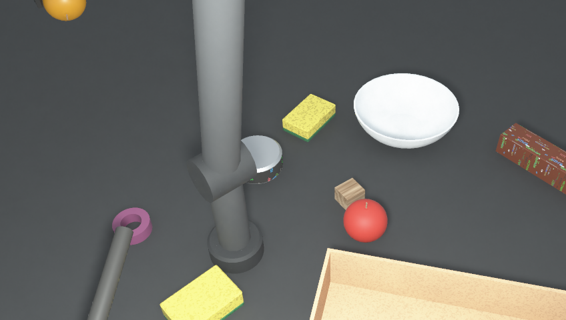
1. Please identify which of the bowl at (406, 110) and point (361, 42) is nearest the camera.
The bowl at (406, 110) is closer to the camera.
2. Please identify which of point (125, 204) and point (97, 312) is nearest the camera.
Point (97, 312) is closer to the camera.
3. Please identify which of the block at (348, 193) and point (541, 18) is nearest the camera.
The block at (348, 193) is closer to the camera.
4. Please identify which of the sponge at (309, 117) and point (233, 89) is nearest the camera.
Point (233, 89) is closer to the camera.
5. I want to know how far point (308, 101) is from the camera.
41.7 inches from the camera.
